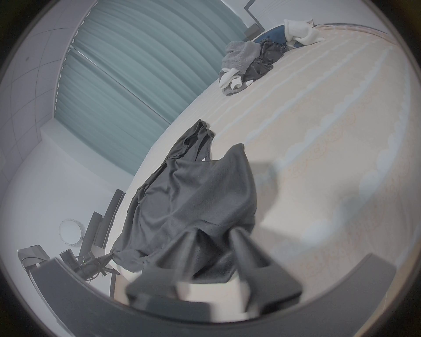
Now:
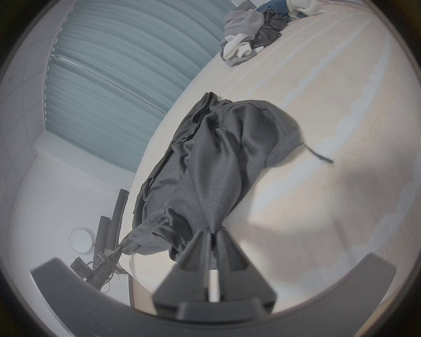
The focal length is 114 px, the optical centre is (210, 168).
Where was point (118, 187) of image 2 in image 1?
[114, 186]
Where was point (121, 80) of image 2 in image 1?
[132, 85]
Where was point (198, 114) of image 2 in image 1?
[189, 138]
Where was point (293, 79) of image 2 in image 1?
[257, 121]
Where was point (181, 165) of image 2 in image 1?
[171, 178]
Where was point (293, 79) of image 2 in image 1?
[258, 121]
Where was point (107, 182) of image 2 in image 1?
[105, 180]
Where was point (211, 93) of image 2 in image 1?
[201, 122]
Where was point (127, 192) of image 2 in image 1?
[123, 193]
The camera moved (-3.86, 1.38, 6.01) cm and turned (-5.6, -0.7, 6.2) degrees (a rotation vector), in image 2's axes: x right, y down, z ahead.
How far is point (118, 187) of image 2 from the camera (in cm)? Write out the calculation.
In image 1: (114, 186)
Lens distortion: too large to triangulate
Depth by eye ≈ 193.6 cm
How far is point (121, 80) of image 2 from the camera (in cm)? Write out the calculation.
In image 1: (132, 85)
Lens distortion: too large to triangulate
Depth by eye ≈ 100.1 cm
